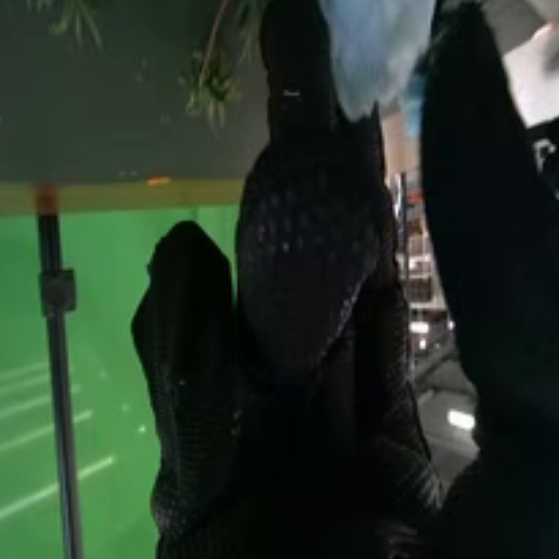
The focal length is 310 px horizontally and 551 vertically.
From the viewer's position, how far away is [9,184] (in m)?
0.270

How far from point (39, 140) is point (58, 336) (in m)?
0.240

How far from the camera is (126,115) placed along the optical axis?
0.199 m

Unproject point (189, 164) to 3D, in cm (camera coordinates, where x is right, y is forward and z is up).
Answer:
(-8.8, 30.3, 6.3)

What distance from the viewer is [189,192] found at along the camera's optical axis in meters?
0.394

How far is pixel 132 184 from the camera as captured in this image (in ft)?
1.060

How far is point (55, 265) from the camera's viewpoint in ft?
1.289

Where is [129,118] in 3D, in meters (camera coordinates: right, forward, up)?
(-0.098, 0.202, 0.059)

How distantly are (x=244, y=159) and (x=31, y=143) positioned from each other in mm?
172

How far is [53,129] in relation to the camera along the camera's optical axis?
0.199 meters

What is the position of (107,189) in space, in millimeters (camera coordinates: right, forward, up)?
(-177, 321, 52)

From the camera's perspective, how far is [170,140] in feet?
0.806

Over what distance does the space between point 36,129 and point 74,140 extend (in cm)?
2.3

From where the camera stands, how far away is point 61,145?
221 mm

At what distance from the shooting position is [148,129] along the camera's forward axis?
0.221 metres
